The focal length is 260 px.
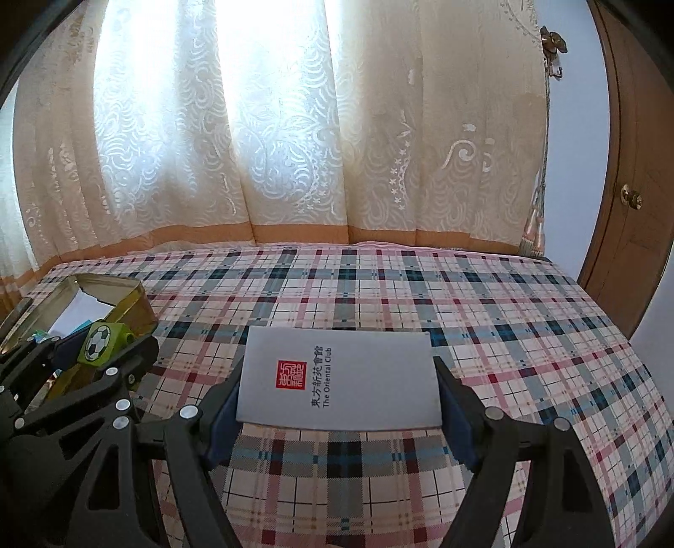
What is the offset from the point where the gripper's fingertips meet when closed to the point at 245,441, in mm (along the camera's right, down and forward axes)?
(-63, 63, 12)

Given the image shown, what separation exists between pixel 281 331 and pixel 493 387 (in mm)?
178

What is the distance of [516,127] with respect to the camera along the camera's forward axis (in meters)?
0.255

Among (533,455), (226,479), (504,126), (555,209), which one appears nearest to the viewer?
(533,455)

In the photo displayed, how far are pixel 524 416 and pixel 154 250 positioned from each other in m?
0.570

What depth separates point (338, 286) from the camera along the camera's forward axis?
11.67 inches

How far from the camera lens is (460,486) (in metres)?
0.112

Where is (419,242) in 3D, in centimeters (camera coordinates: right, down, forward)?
(12.3, -7.4, 38.4)

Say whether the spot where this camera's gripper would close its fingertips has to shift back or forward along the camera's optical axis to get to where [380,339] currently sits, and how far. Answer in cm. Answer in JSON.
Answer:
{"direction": "back", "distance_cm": 2.8}

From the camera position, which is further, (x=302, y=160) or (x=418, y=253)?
(x=418, y=253)

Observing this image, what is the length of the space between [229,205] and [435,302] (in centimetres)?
31.5

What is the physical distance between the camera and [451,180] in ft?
1.051

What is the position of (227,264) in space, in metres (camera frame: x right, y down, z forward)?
(-0.159, -0.036, 0.340)

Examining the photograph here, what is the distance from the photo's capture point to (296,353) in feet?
0.319

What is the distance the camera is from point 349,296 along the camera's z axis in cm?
28.1

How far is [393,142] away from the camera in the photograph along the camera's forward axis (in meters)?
0.297

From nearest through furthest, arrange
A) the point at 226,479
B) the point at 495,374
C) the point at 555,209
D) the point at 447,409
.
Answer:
the point at 447,409, the point at 226,479, the point at 495,374, the point at 555,209

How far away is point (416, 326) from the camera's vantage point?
9.49 inches

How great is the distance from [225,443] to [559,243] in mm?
661

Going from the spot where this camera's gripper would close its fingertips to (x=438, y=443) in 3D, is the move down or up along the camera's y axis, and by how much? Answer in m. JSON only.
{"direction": "down", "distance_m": 0.065}

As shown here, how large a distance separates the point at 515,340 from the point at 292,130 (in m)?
0.356

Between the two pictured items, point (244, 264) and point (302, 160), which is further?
point (244, 264)

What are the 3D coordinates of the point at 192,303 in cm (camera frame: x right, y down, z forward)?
(-17.0, 1.5, 26.4)

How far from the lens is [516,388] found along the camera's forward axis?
170mm

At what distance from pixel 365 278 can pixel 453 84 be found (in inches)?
11.33

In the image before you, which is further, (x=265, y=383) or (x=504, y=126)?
(x=504, y=126)

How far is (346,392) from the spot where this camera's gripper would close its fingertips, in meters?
0.040
